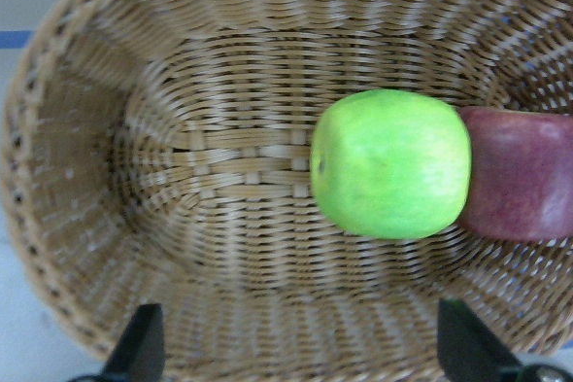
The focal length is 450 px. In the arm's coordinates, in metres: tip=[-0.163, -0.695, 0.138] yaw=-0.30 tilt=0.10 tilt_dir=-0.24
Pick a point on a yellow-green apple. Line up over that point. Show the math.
Yellow-green apple: pixel (390, 156)
Going straight down, the gripper lands at: (263, 220)
Error right in the image: about 0.053 m
Error up in the image: about 0.048 m
Image right, in the arm's axes = (cos(yaw), sin(yaw)) = (cos(-0.30), sin(-0.30)) = (0.955, -0.296)
Image up, in the arm's axes = (-sin(yaw), cos(yaw)) = (0.296, 0.955)
Move = error right * image right + error up * image up = 0.053 * (0.955, -0.296) + 0.048 * (0.296, 0.955) = (0.065, 0.030) m
New position = tip + move = (-0.163, -0.695) + (0.065, 0.030) = (-0.098, -0.665) m
Distance to move = sqrt(0.065^2 + 0.030^2) = 0.072 m
Lined up before the move (within 0.02 m)? 0.072 >= 0.02, so no
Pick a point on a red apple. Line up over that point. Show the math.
Red apple: pixel (520, 197)
Going straight down, the gripper lands at: (263, 220)
Error right in the image: about 0.127 m
Error up in the image: about 0.023 m
Image right, in the arm's axes = (cos(yaw), sin(yaw)) = (cos(-0.30), sin(-0.30)) = (0.955, -0.296)
Image up, in the arm's axes = (-sin(yaw), cos(yaw)) = (0.296, 0.955)
Move = error right * image right + error up * image up = 0.127 * (0.955, -0.296) + 0.023 * (0.296, 0.955) = (0.128, -0.016) m
New position = tip + move = (-0.163, -0.695) + (0.128, -0.016) = (-0.035, -0.711) m
Distance to move = sqrt(0.128^2 + (-0.016)^2) = 0.129 m
Lined up before the move (within 0.02 m)? 0.129 >= 0.02, so no
